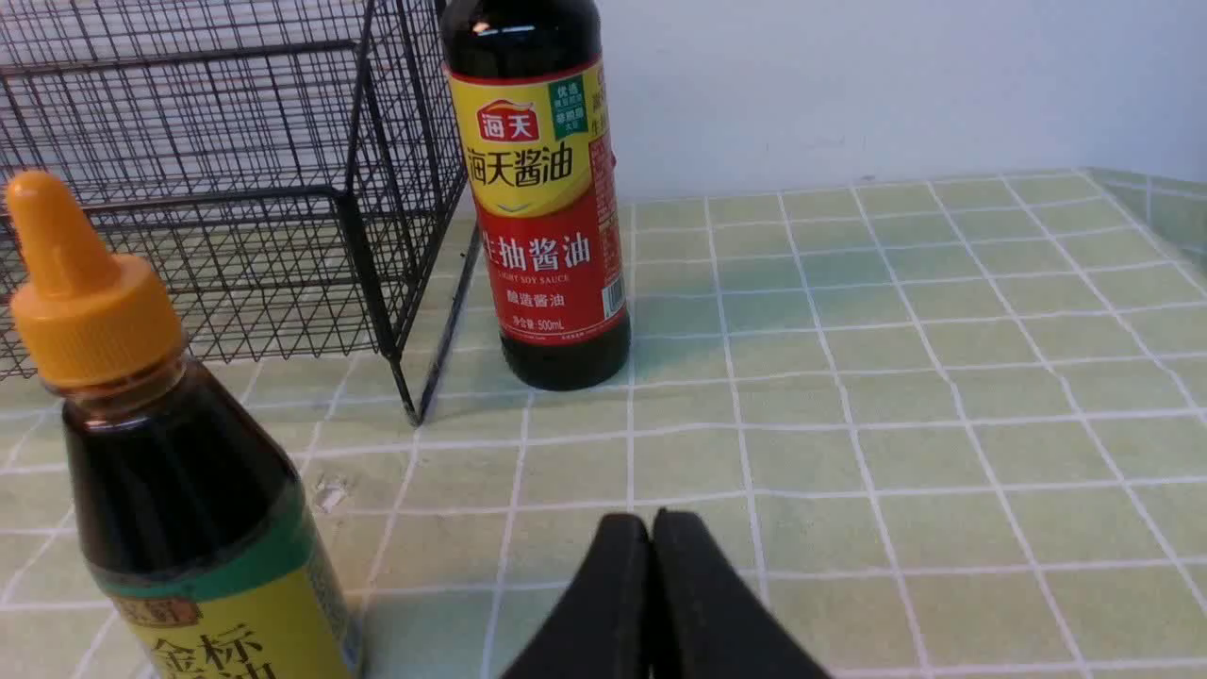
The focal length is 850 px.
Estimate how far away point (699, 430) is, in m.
0.385
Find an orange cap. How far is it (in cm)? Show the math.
Location: (98, 323)
Edges: (24, 171), (124, 378)
Span in pixels = sqrt((124 - 24)**2 + (378 - 171)**2) = 230 px
True span ~ 4.8 cm
Distance from the camera = focal length * true span / span in pixels = 850 * 4.8 / 230 = 17.7 cm
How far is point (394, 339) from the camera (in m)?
0.384
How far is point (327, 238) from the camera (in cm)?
57.6
